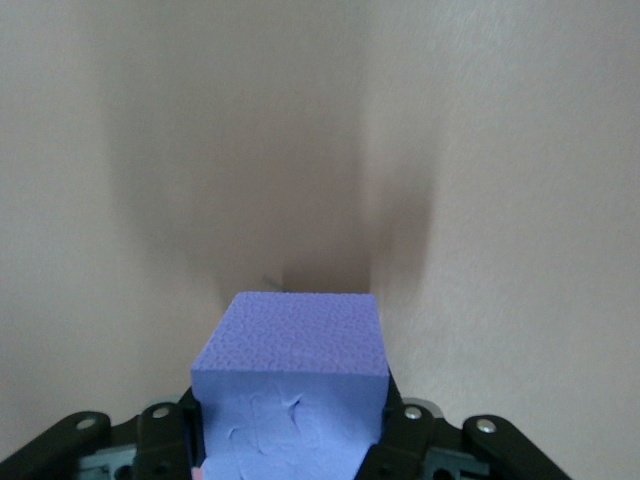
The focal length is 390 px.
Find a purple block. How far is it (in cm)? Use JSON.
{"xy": [290, 374], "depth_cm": 11.2}
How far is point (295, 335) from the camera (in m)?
0.130
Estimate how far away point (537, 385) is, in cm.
18.1
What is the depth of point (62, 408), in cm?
21.4
